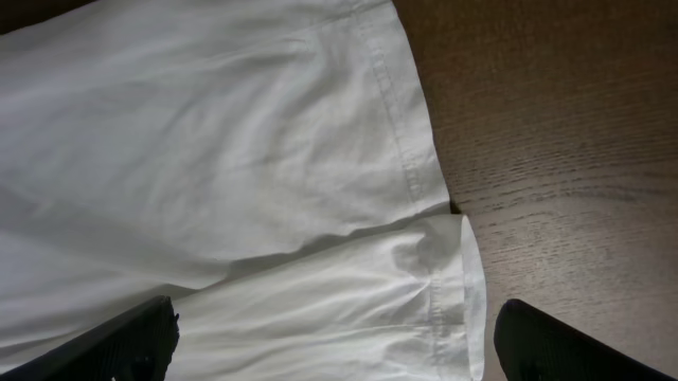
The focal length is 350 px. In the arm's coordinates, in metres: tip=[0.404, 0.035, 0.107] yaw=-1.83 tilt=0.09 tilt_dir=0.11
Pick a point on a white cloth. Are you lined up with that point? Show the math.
White cloth: at (219, 162)
Where the gripper would land: (343, 182)
Gap right in the image ≈ -0.073 m
Gap up in the image ≈ 0.011 m
Image right, in the arm's axes = (cos(yaw), sin(yaw)) = (cos(-1.83), sin(-1.83)) = (-0.256, -0.967)
Image up, in the arm's axes = (-sin(yaw), cos(yaw)) = (0.967, -0.256)
Move = gap right × image right + gap up × image up = -0.073 × (-0.256, -0.967) + 0.011 × (0.967, -0.256) = (0.029, 0.068) m
Goal = tip + move = (0.404, 0.035) + (0.029, 0.068) = (0.433, 0.103) m
Distance to move = √(0.029² + 0.068²) = 0.074 m
Lined up (within 0.02 m)? 0.074 ≥ 0.02, so no
